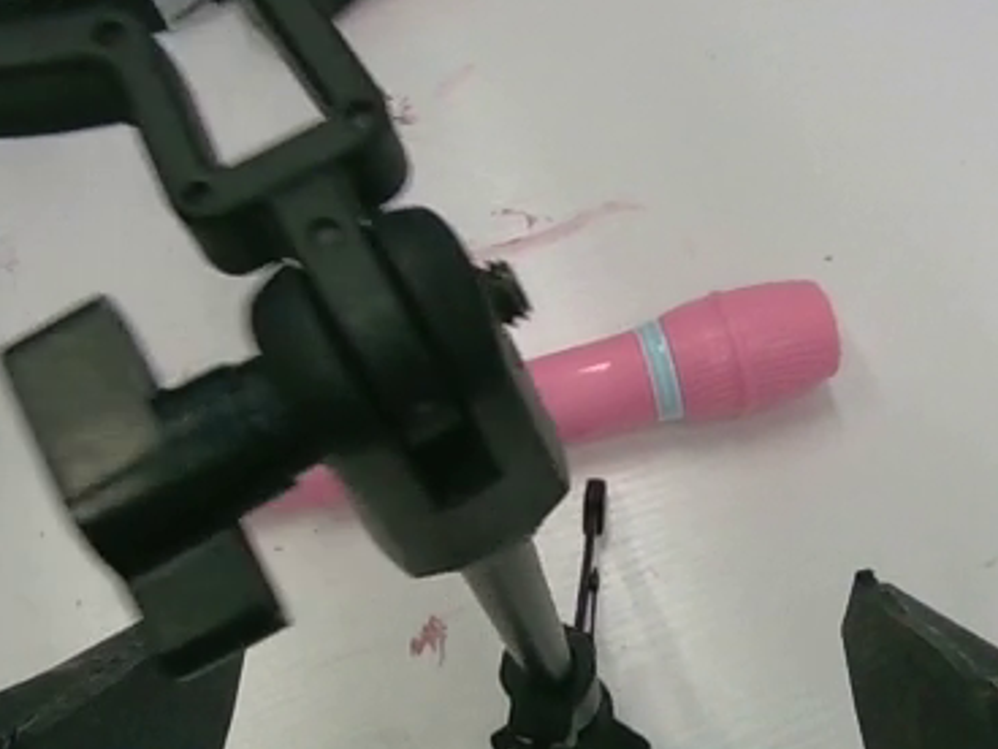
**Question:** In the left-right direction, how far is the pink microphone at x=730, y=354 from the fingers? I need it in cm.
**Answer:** Right 5.8 centimetres

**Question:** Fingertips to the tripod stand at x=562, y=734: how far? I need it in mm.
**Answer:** ~72 millimetres

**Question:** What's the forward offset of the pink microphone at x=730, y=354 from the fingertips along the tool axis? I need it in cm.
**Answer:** ~19.0 centimetres

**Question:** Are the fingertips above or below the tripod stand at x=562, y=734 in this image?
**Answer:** Above

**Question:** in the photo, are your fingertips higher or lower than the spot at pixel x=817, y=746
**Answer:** Higher

